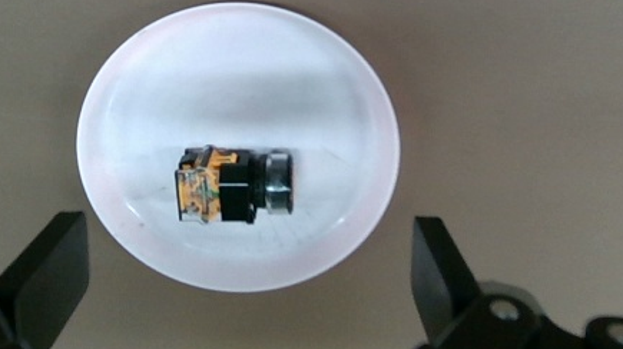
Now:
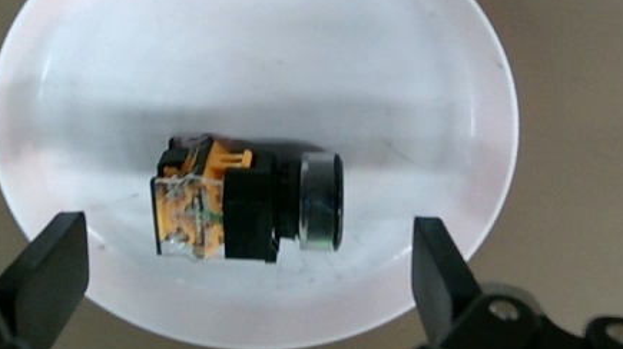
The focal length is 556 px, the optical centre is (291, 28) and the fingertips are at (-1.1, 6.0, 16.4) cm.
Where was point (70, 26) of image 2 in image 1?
[124, 79]
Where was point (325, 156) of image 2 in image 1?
[282, 156]
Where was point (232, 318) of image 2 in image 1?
[226, 267]
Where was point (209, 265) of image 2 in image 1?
[212, 226]
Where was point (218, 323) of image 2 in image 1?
[217, 272]
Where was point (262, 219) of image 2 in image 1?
[243, 196]
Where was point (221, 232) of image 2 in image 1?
[218, 204]
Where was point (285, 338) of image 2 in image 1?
[261, 282]
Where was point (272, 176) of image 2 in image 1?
[249, 168]
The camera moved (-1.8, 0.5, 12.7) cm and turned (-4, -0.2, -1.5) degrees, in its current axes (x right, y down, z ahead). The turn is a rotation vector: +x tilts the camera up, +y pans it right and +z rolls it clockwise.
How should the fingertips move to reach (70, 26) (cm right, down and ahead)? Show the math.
Same point in image 1: (124, 79)
Lens distortion: small
With the camera's turn undone = (124, 79) rotated by (4, 0.2, 1.5) degrees = (126, 36)
Disparity in x = 126 - 70 = 56 px
Pixels from centre = 126 - 291 = -165 px
Depth = (focal length * move right - pixels from centre * move ahead) / disparity = (556 * (-1.8) - (-165) * 12.7) / 56 = (-1000.8 - (-2095.5)) / 56 = 1094.7 / 56 = 19.5 cm
Right of the camera = (x - centre x) * depth / focal length = (70 - 291) * 19.5 / 556 = -7.8 cm
Down from the camera = (y - centre y) * depth / focal length = (26 - 28) * 19.5 / 556 = -0.1 cm
Offset = (right, down, depth) - fingertips = (-7.8, -0.1, 19.5) - (-1.1, 6.0, 16.4) = (-6.7, -6.1, 3.1) cm
Would the fingertips close on that exact spot? no
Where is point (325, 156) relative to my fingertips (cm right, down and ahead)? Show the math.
Same point in image 1: (282, 156)
Lens distortion: small
With the camera's turn undone = (282, 156) rotated by (4, 0.2, 1.5) degrees = (281, 115)
Disparity in x = 281 - 325 = -44 px
Pixels from centre = 281 - 291 = -10 px
Depth = (focal length * move right - pixels from centre * move ahead) / disparity = (556 * (-1.8) - (-10) * 12.7) / (-44) = (-1000.8 - (-127)) / (-44) = -873.8 / (-44) = 19.9 cm
Right of the camera = (x - centre x) * depth / focal length = (325 - 291) * 19.9 / 556 = 1.2 cm
Down from the camera = (y - centre y) * depth / focal length = (156 - 28) * 19.9 / 556 = 4.6 cm
Offset = (right, down, depth) - fingertips = (1.2, 4.6, 19.9) - (-1.1, 6.0, 16.4) = (2.3, -1.4, 3.5) cm
Would the fingertips close on that exact spot? no
